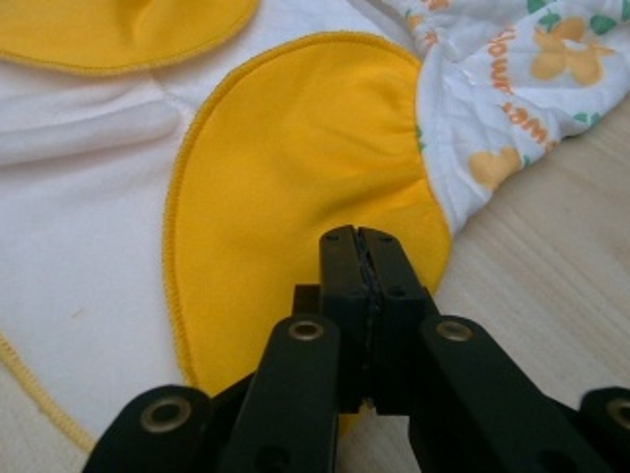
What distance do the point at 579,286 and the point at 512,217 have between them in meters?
0.026

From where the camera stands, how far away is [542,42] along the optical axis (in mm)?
152

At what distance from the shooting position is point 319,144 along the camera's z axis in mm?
128

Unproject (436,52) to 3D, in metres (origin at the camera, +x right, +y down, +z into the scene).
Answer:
(0.042, -0.064, 0.147)

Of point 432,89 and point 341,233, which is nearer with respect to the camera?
point 341,233

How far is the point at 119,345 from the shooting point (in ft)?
0.361

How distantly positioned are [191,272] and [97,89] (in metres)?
0.085

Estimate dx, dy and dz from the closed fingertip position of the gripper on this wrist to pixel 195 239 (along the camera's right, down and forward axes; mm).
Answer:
(-42, -6, 4)

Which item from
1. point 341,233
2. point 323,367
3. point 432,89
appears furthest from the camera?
point 432,89

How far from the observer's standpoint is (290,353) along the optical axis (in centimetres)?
6.4

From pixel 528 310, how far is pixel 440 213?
1.46 inches

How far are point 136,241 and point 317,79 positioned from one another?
73 millimetres

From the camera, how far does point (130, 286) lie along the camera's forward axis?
0.385 ft

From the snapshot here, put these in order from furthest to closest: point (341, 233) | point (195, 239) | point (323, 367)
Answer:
point (195, 239)
point (341, 233)
point (323, 367)

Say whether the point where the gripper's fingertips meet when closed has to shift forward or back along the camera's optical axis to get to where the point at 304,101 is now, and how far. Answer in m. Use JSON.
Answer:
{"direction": "forward", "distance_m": 0.020}

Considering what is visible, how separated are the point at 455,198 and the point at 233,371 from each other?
76mm

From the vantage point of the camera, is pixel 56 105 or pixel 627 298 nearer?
pixel 627 298

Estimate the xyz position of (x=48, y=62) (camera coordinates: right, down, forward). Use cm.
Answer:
(-8.8, -5.8, 14.2)

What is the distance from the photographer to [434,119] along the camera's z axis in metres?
0.133

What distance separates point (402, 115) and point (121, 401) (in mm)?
112

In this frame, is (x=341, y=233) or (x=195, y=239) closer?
(x=341, y=233)

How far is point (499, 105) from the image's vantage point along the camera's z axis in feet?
0.458

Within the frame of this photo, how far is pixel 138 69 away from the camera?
0.155 meters

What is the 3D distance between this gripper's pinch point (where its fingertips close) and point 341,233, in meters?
0.019

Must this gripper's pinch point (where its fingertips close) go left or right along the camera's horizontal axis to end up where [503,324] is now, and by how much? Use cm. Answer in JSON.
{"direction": "right", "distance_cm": 4.1}

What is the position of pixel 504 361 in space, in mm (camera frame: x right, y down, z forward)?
(27, 18, 60)

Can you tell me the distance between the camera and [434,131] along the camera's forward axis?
0.429 feet
